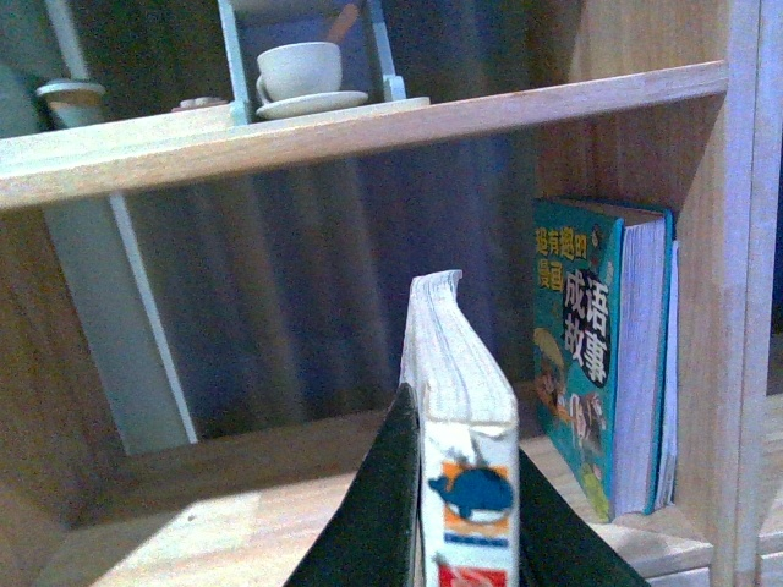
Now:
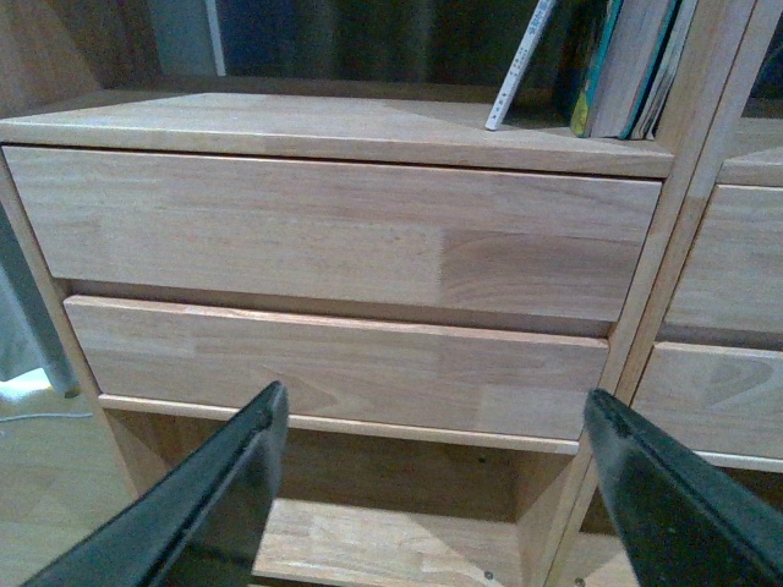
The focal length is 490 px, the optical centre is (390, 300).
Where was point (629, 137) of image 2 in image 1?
[652, 510]
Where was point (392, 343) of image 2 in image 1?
out of view
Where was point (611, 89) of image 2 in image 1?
[623, 478]
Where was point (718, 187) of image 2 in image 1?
[762, 558]
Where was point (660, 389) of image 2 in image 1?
out of view
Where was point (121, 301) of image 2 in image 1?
out of view
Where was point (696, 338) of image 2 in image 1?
out of view
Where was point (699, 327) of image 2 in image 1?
out of view
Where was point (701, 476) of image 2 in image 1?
on the gripper
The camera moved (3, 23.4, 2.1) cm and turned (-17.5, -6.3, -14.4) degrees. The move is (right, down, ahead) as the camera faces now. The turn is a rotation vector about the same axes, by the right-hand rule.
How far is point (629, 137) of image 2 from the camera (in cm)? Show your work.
In image 1: (652, 510)
Lens distortion: small
Corrected for the turn = (652, 510) rotated by (17.5, 6.3, 14.4) degrees = (654, 418)
Shift in y = 418 - 137 = 281 px
Pixels from centre = 418 - 300 = 118 px
Depth = (focal length * move down - pixels from centre * move ahead) / shift = (490 * 23.4 - 118 * 2.1) / 281 = (11466 - 247.8) / 281 = 11218.2 / 281 = 39.9 cm
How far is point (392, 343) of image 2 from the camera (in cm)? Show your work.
In image 1: out of view, so can't triangulate
Depth by eye ≈ 48.0 cm
